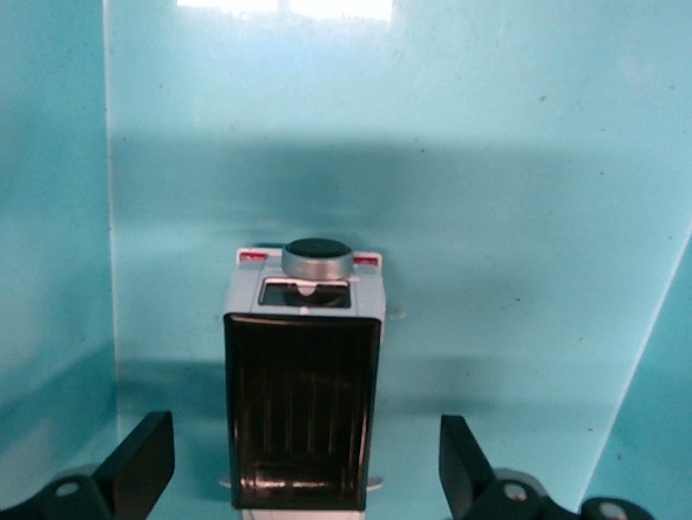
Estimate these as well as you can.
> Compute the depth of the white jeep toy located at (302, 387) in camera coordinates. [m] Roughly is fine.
0.13
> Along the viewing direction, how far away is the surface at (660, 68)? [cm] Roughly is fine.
15
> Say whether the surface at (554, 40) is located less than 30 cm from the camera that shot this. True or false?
True.
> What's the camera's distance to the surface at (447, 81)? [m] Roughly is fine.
0.15
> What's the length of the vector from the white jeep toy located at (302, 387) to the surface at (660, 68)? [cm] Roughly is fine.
16
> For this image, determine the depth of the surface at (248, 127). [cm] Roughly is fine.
15
